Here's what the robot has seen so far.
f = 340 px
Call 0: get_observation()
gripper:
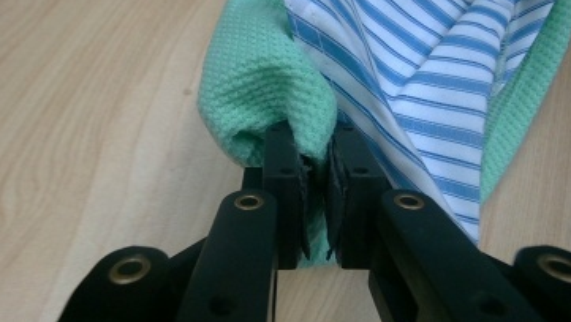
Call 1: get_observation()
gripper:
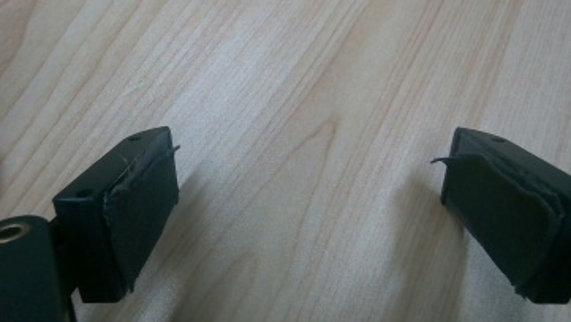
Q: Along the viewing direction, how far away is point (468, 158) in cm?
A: Looks like 8.3 centimeters.
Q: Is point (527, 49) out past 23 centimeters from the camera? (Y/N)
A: N
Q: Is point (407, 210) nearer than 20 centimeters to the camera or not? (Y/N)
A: Y
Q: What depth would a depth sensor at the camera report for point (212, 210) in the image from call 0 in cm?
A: I'd say 14.9 centimeters.
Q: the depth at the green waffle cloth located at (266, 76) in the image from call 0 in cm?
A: That's 9.0 centimeters.
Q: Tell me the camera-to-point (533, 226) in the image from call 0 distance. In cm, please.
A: 14.8 centimeters.
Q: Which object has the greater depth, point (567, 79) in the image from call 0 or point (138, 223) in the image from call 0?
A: Probably point (567, 79) in the image from call 0.
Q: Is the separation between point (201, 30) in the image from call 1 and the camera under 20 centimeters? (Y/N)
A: Y
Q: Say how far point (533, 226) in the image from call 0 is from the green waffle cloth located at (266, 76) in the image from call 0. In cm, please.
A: The distance is about 13.6 centimeters.
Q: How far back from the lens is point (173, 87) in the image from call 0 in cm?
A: Estimated at 17.2 centimeters.
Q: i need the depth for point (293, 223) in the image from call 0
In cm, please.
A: Close to 8.0 centimeters.
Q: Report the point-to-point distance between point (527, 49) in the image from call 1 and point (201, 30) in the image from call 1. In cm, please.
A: Approximately 12.2 centimeters.
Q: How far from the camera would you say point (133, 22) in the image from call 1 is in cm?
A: I'd say 13.0 centimeters.
